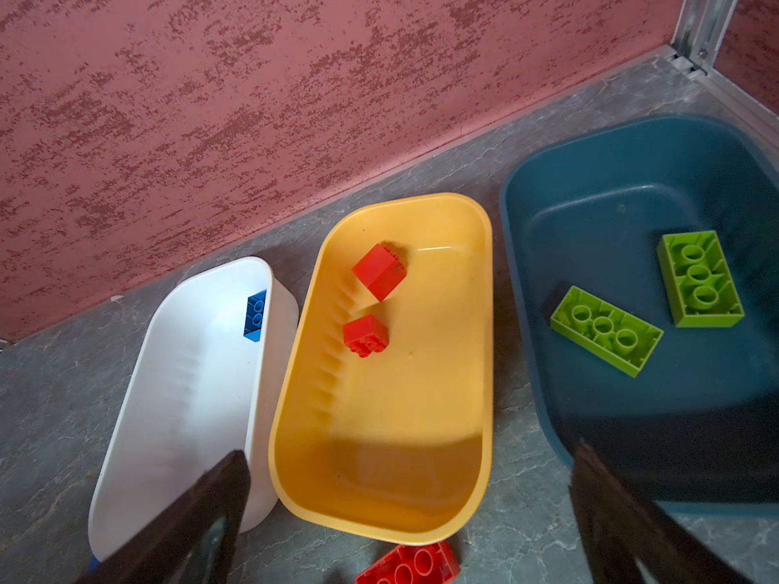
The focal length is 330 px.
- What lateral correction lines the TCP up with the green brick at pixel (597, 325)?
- right by 14.6 centimetres
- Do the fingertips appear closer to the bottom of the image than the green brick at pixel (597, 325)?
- yes
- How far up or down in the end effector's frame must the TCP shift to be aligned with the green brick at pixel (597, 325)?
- down by 4.9 centimetres
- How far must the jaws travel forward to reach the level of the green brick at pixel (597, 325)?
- 14.2 centimetres
